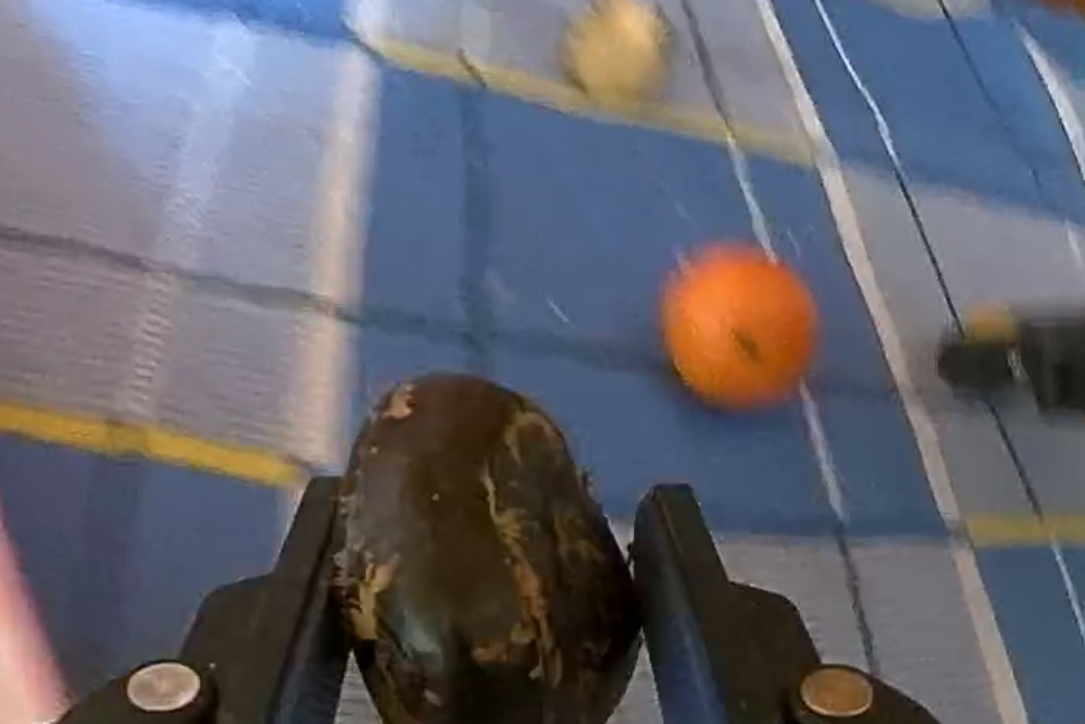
Prompt: Which 3D move takes the dark brown oval fruit seen at <489, 606> to the orange fruit seen at <738, 320>, stated as camera left/right, up/down and forward/back distances? Use centimeters. Use signs: + is right and down and forward. Format: JSON
Response: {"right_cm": 6.0, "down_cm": -1.9, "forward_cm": 13.7}

Prompt: is the orange fruit seen at <738, 320> too wide for a gripper opening of 6 cm? Format: JSON
Response: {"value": false}

